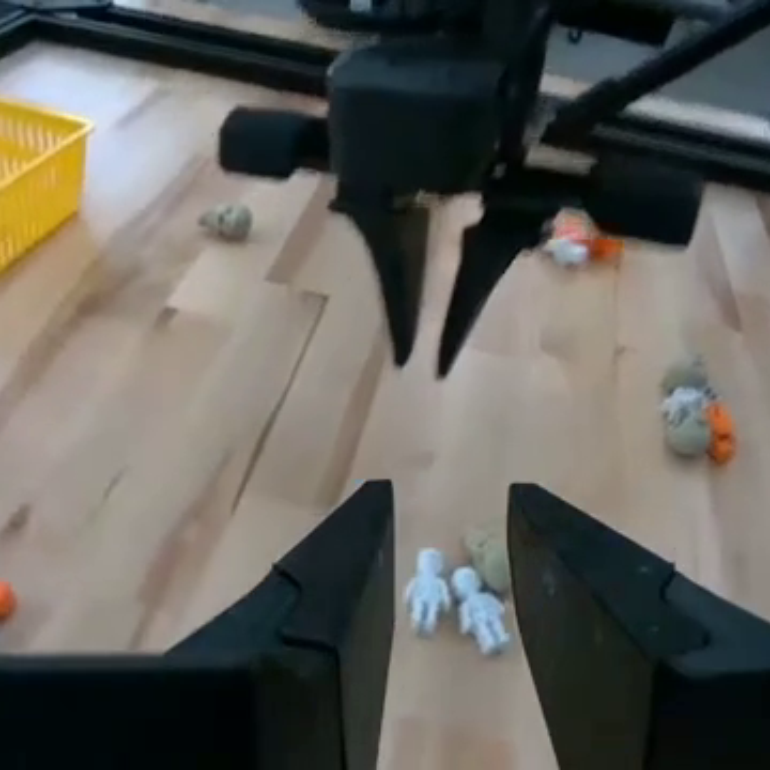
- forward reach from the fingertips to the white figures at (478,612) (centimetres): 13.2
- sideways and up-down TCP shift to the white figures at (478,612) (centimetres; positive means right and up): [+2.4, -12.1]
